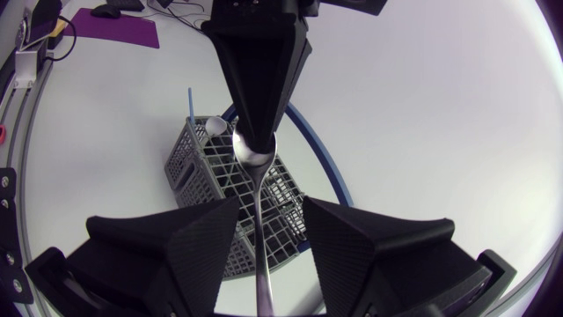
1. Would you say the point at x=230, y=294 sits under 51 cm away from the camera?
Yes
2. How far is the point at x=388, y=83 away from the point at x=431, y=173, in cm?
Approx. 36.9 cm
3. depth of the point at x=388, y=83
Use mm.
Approx. 627 mm
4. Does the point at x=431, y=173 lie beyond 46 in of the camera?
No
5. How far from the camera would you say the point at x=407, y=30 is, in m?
Approx. 0.545 m
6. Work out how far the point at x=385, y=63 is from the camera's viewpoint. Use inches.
Approx. 24.6 in
